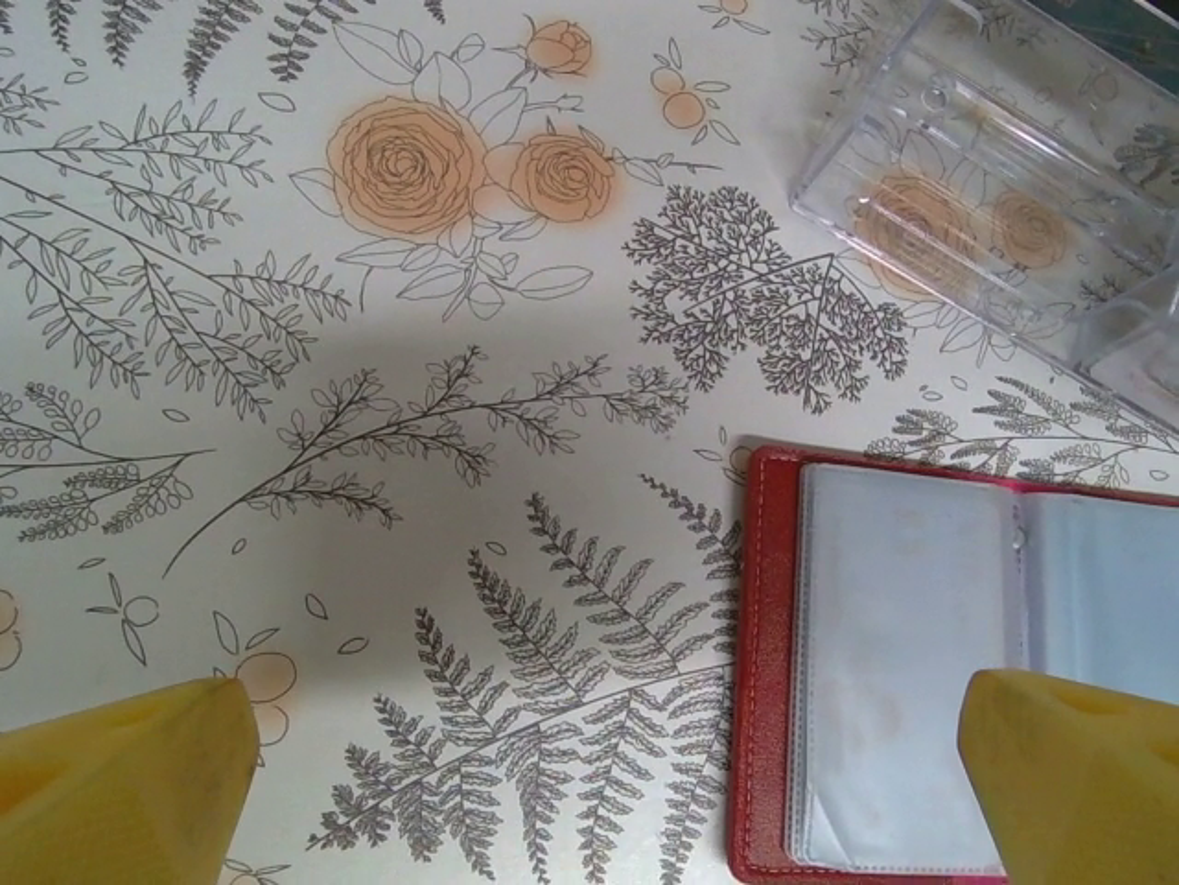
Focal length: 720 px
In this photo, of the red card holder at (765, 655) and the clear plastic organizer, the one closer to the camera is the red card holder.
